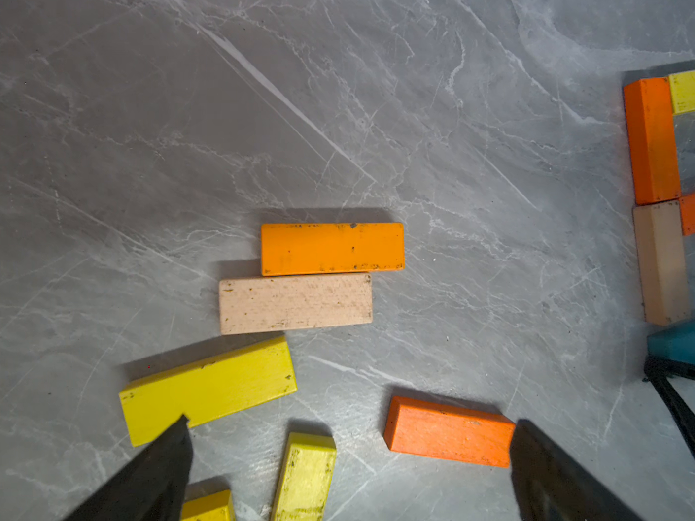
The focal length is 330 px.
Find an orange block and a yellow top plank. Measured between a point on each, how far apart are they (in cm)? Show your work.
Orange block: at (431, 430), depth ≈ 21.3 cm
Yellow top plank: at (221, 385), depth ≈ 18.6 cm
Gap across the image ≈ 13.0 cm
Depth gap = 21.3 - 18.6 = 2.7 cm
Total distance = √(gap across the image² + depth gap²) = √(13.0² + 2.7²) = 13.3 cm
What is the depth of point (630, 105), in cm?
26.1
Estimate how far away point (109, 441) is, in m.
0.185
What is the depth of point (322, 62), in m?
0.209
